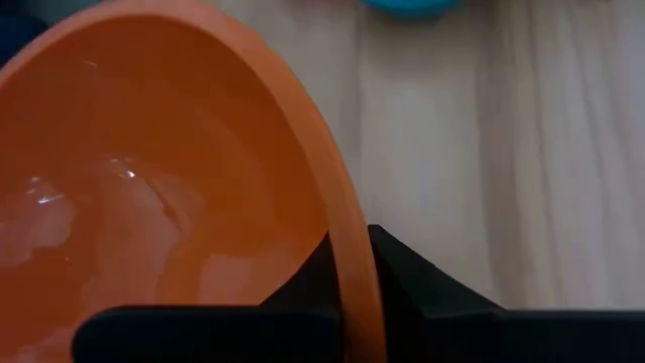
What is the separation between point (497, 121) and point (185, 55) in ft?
0.904

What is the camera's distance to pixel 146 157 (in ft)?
0.523

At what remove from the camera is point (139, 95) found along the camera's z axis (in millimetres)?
142

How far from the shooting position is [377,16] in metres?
0.353

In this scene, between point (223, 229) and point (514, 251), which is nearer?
point (223, 229)

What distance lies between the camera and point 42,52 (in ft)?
0.431

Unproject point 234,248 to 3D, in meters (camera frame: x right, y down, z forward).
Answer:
(-0.041, 0.030, 0.149)

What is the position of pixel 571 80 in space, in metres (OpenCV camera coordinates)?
(0.220, -0.092, 0.290)

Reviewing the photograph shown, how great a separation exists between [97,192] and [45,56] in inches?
2.59

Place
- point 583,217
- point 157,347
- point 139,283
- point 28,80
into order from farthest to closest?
1. point 583,217
2. point 139,283
3. point 28,80
4. point 157,347

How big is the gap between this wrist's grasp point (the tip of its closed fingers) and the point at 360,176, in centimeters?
21.5

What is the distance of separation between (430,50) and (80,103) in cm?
30.0

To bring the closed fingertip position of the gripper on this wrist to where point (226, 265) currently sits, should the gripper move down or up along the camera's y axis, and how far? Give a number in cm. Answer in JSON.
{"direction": "down", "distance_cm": 1.9}

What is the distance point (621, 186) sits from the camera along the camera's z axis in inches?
10.37

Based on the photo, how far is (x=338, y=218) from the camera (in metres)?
0.079

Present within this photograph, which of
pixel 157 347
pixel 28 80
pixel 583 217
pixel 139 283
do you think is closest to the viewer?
pixel 157 347

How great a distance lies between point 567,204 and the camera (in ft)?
0.887

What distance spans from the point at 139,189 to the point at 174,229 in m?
0.028

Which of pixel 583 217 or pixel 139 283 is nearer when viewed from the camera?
pixel 139 283

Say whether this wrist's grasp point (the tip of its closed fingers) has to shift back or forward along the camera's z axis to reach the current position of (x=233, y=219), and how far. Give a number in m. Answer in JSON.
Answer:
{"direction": "forward", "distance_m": 0.041}

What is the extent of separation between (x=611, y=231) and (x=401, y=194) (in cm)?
16.6

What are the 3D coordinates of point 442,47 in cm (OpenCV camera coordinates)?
(11.9, -13.5, 32.7)

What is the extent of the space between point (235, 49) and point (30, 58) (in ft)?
0.323

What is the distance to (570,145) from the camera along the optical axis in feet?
0.915

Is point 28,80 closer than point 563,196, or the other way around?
point 28,80

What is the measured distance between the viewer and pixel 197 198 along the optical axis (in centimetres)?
15.8

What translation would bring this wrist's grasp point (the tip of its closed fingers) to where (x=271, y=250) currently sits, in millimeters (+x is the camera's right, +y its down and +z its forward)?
(-33, 10, 31)
